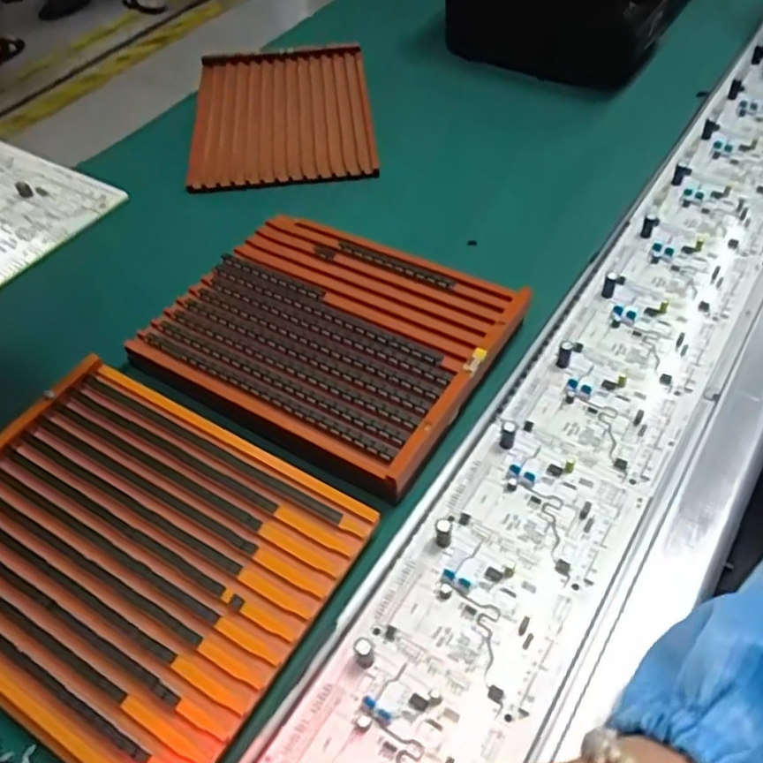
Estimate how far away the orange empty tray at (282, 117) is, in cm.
71.9
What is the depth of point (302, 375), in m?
0.48
